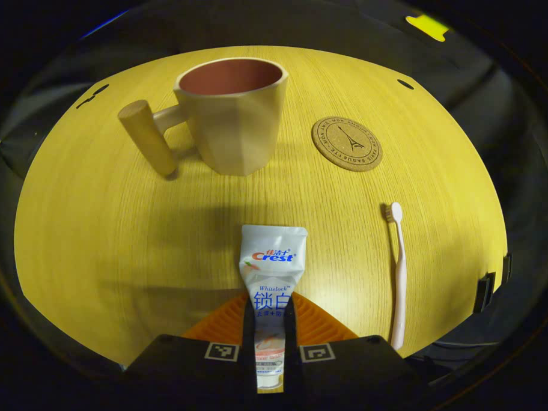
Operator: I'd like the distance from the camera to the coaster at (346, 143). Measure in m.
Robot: Measured from the camera, the coaster at (346, 143) is 0.203 m away.
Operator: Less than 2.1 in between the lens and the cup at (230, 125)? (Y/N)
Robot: N
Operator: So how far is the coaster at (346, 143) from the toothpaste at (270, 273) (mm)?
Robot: From the coaster at (346, 143) to the toothpaste at (270, 273) it is 178 mm.
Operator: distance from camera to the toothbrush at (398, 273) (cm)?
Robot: The toothbrush at (398, 273) is at a depth of 14.6 cm.
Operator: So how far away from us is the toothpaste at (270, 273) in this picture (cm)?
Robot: The toothpaste at (270, 273) is at a depth of 12.8 cm.
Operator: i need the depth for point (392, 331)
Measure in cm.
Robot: The camera is separated from point (392, 331) by 12.8 cm.
